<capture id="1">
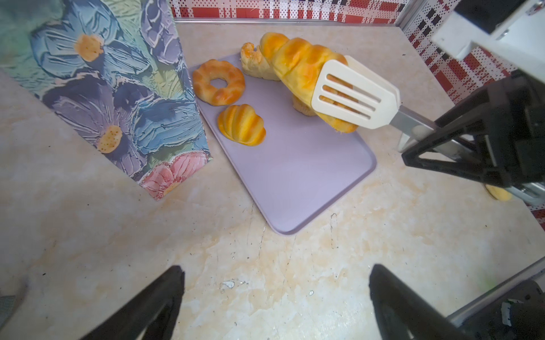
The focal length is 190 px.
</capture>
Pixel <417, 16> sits 66 centimetres from the camera.
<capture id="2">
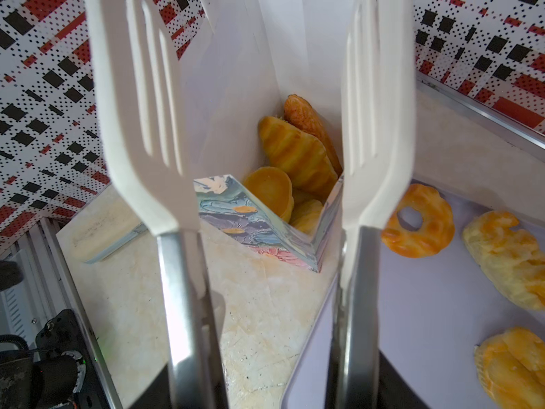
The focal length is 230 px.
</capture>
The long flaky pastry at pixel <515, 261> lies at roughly 27 centimetres from the camera.
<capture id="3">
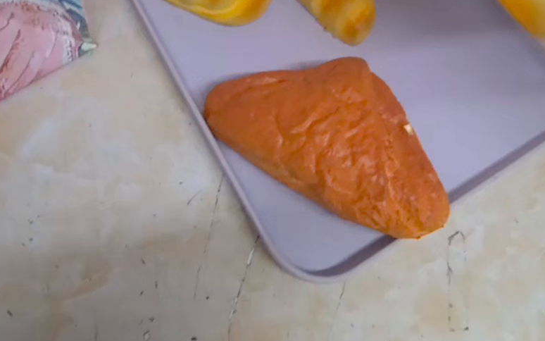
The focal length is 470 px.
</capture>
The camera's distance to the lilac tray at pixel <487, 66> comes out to 35 centimetres.
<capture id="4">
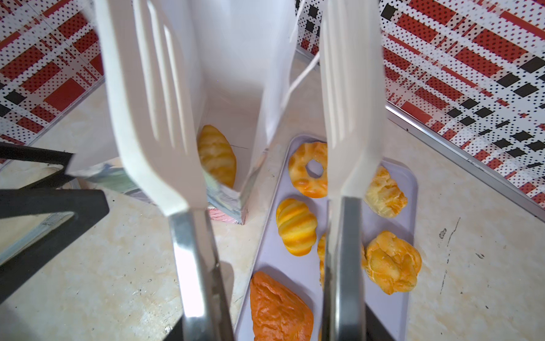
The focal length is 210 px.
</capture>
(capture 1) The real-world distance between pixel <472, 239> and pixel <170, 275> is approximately 54 centimetres.
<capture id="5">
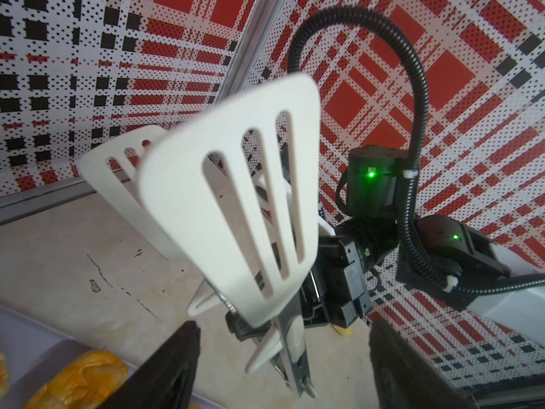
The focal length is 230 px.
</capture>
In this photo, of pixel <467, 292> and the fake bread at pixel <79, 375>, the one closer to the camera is pixel <467, 292>.
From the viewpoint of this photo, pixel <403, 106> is 45 centimetres away.
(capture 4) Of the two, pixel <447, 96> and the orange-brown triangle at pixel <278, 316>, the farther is pixel <447, 96>.
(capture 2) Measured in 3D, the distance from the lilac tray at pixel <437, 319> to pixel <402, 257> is 8 centimetres.
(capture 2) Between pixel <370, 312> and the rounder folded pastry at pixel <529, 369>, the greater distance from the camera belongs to the rounder folded pastry at pixel <529, 369>.
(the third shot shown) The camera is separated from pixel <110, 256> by 25 centimetres.
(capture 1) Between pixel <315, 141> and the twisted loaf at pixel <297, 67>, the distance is 21 centimetres.
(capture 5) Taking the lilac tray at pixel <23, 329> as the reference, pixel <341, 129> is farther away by 23 centimetres.
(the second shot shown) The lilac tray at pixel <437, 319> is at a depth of 30 centimetres.
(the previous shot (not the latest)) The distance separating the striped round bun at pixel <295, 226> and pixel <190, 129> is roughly 29 centimetres.
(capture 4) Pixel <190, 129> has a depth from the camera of 7 centimetres.
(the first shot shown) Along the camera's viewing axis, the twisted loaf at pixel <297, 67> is 21 centimetres out.
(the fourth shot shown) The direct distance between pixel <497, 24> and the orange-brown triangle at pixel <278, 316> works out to 51 centimetres.
